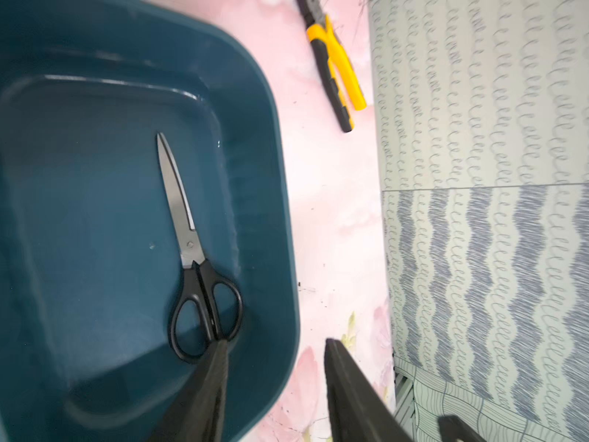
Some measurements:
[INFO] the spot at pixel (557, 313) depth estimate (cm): 36
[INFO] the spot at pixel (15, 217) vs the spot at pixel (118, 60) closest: spot at pixel (15, 217)
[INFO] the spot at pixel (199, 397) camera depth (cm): 7
